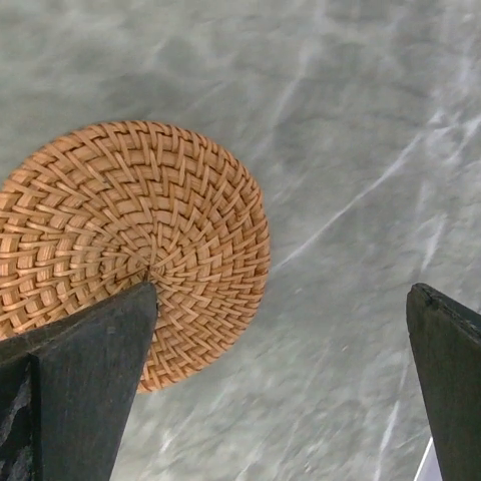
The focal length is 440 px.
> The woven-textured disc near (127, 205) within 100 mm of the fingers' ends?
Yes
